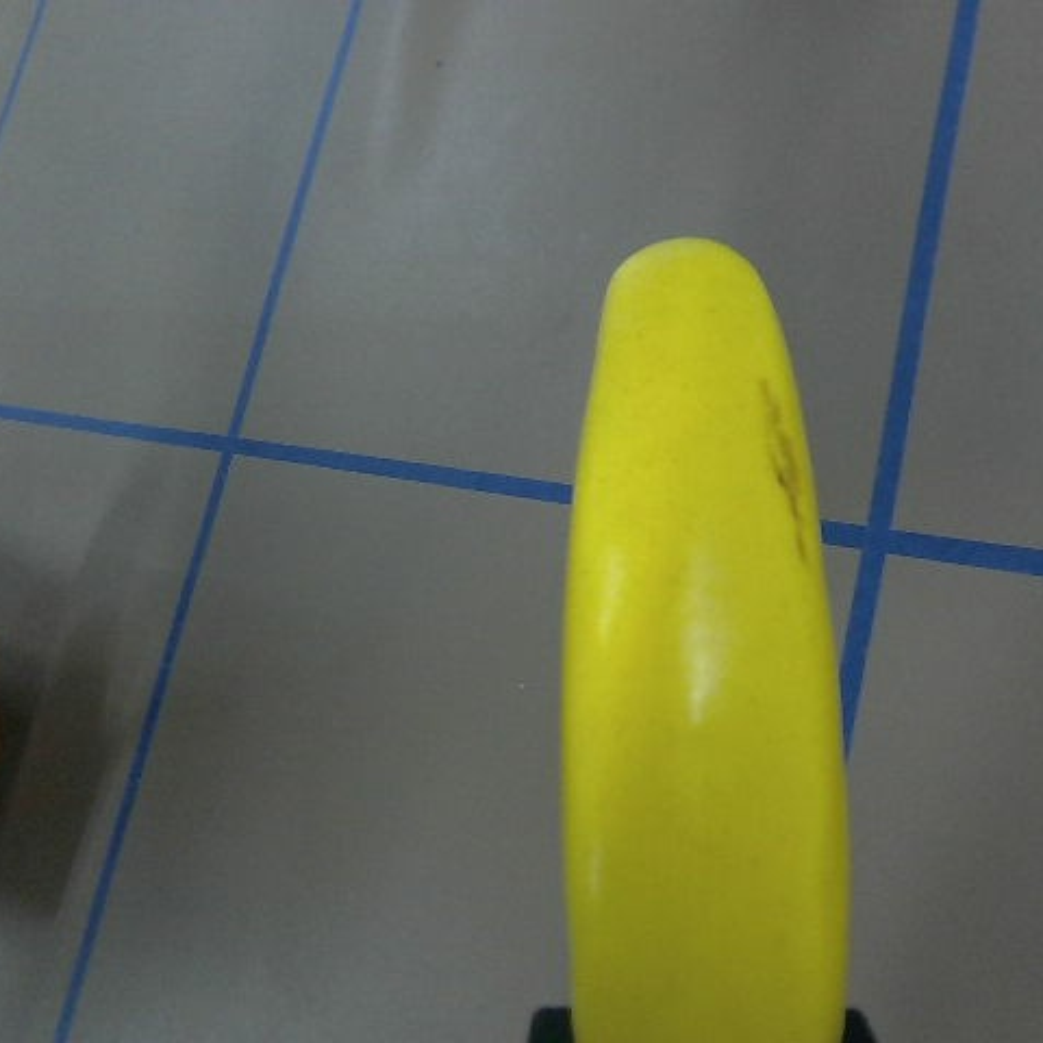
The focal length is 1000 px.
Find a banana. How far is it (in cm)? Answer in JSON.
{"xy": [705, 787], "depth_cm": 12.6}
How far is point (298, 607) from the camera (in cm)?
55.4
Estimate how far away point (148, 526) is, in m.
0.63
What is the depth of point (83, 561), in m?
0.66
